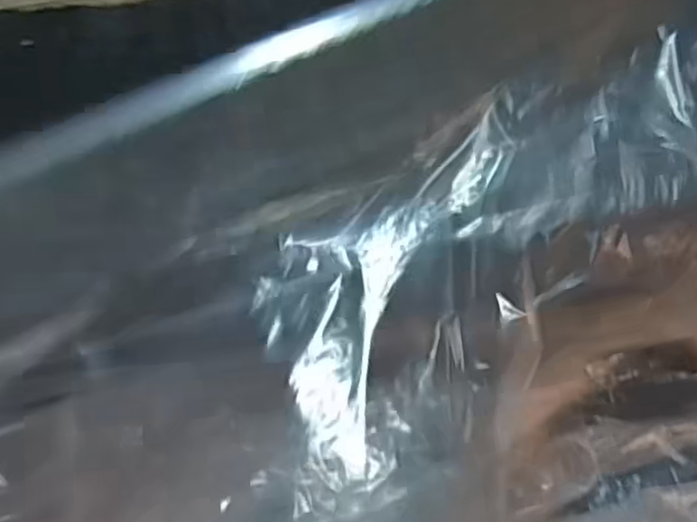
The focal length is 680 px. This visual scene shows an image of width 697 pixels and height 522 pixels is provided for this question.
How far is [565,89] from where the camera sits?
35.7cm

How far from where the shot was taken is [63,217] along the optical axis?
374 mm

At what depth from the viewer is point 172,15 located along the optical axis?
426 mm

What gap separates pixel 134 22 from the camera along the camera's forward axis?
0.427 m

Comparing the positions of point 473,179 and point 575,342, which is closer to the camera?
point 473,179

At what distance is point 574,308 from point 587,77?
0.180m

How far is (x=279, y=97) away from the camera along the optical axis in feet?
1.277

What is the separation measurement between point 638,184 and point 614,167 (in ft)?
0.054

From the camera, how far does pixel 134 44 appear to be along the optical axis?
0.418 metres

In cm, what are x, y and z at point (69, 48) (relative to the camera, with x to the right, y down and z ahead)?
(-15.8, -12.4, 42.1)

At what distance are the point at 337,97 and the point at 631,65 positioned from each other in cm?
16.2

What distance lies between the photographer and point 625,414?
446 millimetres

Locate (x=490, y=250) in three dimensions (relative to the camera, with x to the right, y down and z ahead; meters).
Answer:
(0.067, -0.005, 0.309)

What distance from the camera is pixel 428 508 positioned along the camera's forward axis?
0.413 metres

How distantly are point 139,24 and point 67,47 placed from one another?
4.2 cm

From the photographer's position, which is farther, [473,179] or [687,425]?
[687,425]

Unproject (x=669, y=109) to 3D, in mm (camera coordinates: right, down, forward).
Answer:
(167, -79, 335)

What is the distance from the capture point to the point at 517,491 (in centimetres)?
41.4

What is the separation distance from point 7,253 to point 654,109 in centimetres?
33.7

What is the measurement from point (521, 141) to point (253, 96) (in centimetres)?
15.1
